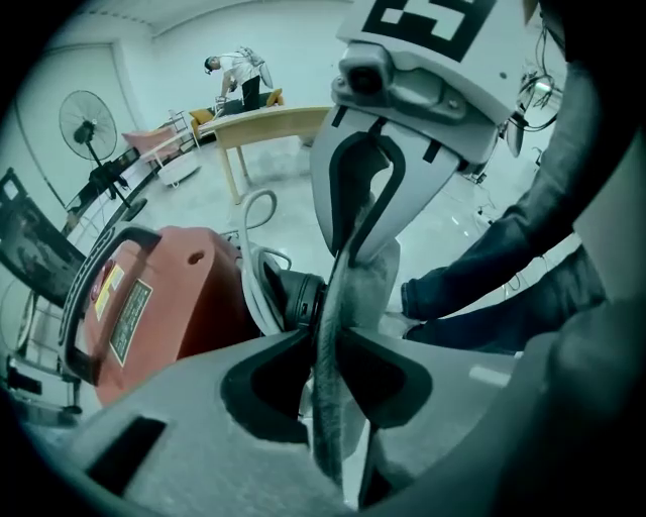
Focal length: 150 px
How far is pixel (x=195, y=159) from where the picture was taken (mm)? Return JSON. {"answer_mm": 1176}
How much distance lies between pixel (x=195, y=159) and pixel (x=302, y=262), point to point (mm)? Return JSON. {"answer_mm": 1751}
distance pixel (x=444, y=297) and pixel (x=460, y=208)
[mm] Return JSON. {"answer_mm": 924}
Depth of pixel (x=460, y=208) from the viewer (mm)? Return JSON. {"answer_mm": 840}
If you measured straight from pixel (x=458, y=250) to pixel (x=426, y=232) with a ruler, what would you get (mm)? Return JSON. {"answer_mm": 199}
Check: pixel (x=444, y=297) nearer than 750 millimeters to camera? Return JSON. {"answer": true}
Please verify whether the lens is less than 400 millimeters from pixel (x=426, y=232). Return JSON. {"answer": false}
